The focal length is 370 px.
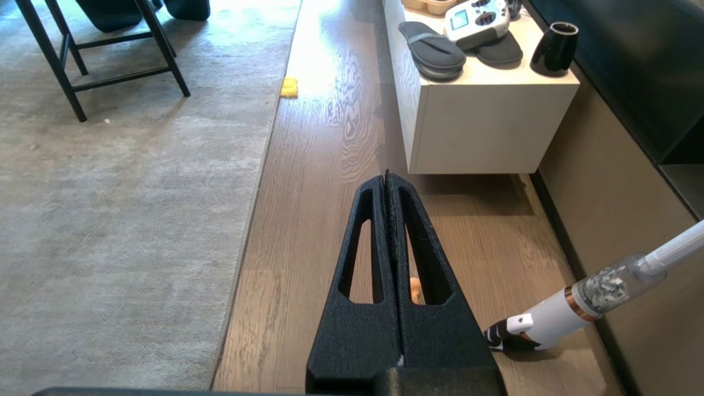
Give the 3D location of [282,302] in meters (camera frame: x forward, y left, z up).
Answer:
(0.926, 0.179, -0.264)

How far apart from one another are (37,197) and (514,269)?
57.76 inches

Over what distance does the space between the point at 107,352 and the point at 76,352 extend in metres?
0.07

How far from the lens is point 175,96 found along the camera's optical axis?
1.52 m

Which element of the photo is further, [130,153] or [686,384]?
[130,153]

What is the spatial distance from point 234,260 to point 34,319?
1.603 ft

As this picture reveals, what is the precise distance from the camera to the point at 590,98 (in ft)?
3.01

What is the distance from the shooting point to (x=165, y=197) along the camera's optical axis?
1154 mm

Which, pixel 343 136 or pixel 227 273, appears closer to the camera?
pixel 227 273

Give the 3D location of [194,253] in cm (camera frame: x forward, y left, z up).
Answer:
(101.8, 44.3, -15.3)

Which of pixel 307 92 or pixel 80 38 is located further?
pixel 80 38

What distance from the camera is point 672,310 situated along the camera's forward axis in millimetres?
685

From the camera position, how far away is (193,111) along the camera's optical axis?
145.2 centimetres

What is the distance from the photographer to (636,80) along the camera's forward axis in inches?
30.86

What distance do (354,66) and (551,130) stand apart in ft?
3.24

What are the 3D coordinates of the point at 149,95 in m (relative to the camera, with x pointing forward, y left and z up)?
(1.530, 0.851, 0.433)

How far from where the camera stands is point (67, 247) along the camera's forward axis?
3.379ft

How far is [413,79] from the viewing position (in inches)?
37.41

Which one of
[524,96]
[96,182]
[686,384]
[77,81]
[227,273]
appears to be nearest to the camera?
[686,384]

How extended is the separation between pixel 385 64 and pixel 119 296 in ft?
4.59

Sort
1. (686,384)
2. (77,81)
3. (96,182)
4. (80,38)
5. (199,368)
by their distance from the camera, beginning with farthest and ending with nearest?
1. (80,38)
2. (77,81)
3. (96,182)
4. (199,368)
5. (686,384)

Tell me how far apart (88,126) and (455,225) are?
1395mm

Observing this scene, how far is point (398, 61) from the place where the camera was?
121.2 cm
